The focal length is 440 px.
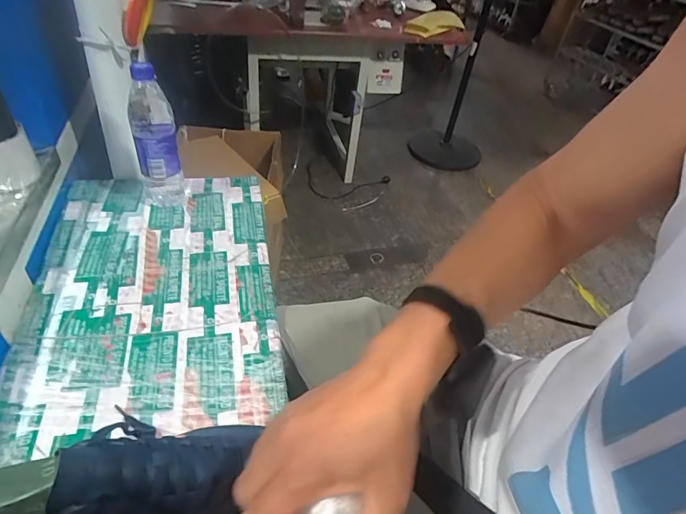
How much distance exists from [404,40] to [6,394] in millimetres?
1779

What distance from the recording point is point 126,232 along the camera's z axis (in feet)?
2.24

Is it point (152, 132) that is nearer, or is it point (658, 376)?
point (658, 376)

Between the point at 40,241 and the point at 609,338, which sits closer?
the point at 609,338

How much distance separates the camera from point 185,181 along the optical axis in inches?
31.23

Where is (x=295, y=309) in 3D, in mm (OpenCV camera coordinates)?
(-71, 79, 654)

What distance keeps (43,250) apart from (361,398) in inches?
22.11

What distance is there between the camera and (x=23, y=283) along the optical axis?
0.58 m

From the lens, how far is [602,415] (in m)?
0.23

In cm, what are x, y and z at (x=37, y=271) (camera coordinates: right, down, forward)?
(-42.4, 2.0, 60.8)

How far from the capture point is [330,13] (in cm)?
165.5

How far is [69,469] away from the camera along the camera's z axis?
1.064ft

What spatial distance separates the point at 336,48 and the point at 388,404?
1.69m

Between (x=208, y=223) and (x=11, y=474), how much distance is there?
458mm

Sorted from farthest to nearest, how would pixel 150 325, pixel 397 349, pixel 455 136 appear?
pixel 455 136
pixel 150 325
pixel 397 349

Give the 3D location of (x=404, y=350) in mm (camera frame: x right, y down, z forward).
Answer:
(46, 70, 328)

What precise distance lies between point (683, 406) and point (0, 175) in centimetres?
75.5

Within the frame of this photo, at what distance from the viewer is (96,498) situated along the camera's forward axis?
0.32 meters

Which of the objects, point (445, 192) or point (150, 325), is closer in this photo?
point (150, 325)

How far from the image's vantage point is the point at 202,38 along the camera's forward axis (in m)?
1.50

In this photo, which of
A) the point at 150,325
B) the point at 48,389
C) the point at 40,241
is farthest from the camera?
the point at 40,241

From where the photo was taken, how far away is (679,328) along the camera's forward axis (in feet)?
0.66
